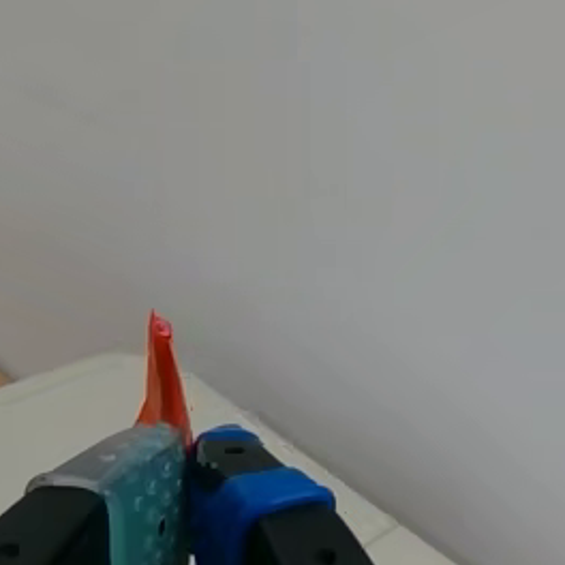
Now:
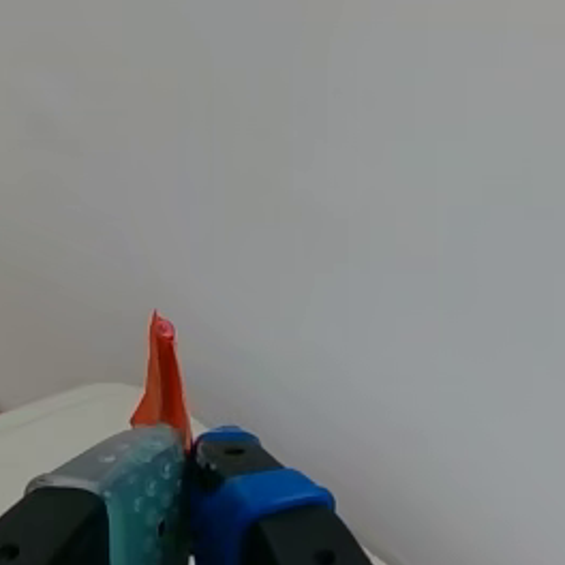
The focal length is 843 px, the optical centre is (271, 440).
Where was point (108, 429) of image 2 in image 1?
[119, 398]
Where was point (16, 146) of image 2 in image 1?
[30, 118]
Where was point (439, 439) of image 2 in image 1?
[468, 399]
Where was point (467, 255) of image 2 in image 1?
[489, 196]
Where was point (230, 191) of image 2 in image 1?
[240, 147]
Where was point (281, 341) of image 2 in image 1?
[300, 302]
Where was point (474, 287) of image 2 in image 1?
[497, 231]
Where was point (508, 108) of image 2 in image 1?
[525, 29]
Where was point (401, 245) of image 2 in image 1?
[418, 190]
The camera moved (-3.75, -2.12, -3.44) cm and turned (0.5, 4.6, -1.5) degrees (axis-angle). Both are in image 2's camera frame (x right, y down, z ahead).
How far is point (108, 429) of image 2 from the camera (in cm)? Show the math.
Match in image 1: (119, 398)
Lens distortion: small
Without the rotation = (119, 398) rotated by (-0.5, -4.6, 1.5) degrees = (49, 400)
Parallax in x = 49 - 108 = -59 px
Pixels from centre = 49 - 271 = -222 px
Depth = (focal length * move right - pixels from centre * move ahead) / parallax = (843 * (-3.75) - (-222) * (-3.44)) / (-59) = (-3161.25 - 763.68) / (-59) = -3924.93 / (-59) = 66.5 cm
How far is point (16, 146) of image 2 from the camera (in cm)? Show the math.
Match in image 1: (30, 118)
Lens distortion: small
Without the rotation = (30, 118) rotated by (-0.5, -4.6, 1.5) degrees = (-35, 111)
Parallax in x = -35 - 16 = -51 px
Pixels from centre = -35 - 271 = -306 px
Depth = (focal length * move right - pixels from centre * move ahead) / parallax = (843 * (-3.75) - (-306) * (-3.44)) / (-51) = (-3161.25 - 1052.64) / (-51) = -4213.89 / (-51) = 82.6 cm
